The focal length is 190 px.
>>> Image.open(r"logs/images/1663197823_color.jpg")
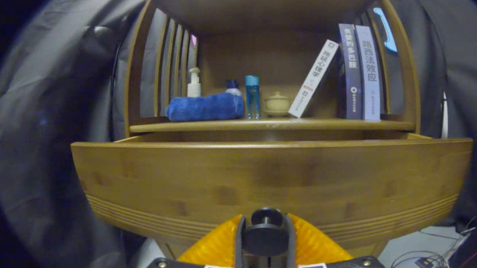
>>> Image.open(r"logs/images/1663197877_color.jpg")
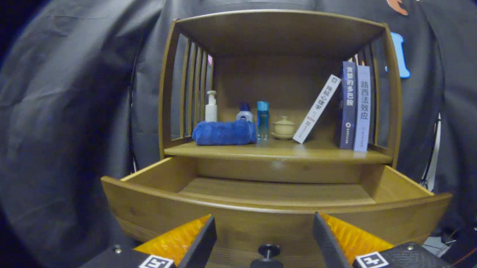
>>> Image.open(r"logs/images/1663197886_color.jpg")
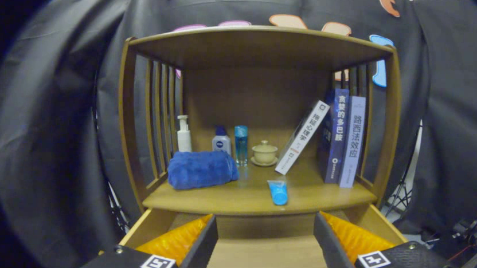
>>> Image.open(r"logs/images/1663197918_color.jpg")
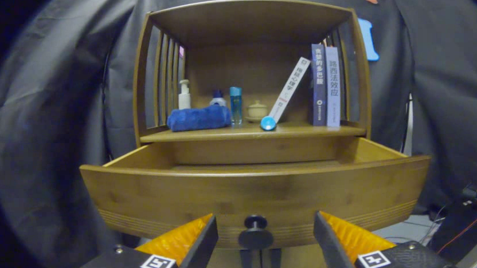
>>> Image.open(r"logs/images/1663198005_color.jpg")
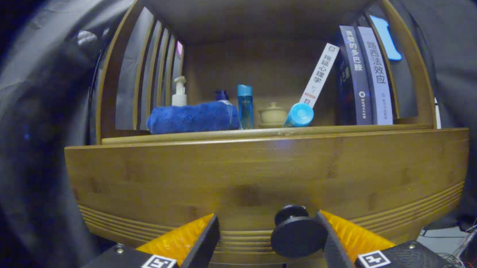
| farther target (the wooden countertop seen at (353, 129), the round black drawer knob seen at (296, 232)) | The wooden countertop. |
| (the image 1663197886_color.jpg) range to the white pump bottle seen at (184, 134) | 55.7 cm. |
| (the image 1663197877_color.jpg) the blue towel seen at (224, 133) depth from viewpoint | 47.4 cm. |
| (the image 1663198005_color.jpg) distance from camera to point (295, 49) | 54.1 cm. |
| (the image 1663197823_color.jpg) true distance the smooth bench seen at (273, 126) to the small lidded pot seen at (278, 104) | 24.6 cm. |
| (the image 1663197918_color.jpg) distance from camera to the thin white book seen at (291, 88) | 52.1 cm. |
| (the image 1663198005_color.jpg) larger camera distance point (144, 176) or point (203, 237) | Point (144, 176). |
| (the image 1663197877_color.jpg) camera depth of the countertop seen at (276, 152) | 40.1 cm. |
